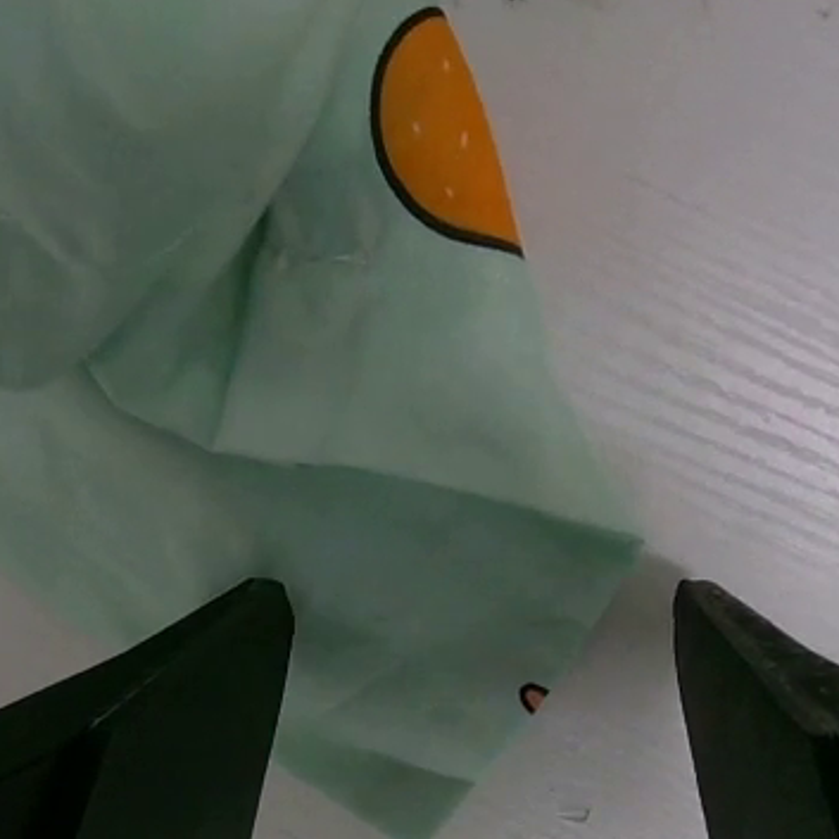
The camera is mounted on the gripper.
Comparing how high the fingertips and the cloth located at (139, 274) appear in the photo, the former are lower.
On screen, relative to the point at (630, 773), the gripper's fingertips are higher.
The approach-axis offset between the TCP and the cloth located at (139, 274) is 14 millimetres.
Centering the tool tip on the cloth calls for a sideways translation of 41 millimetres left.
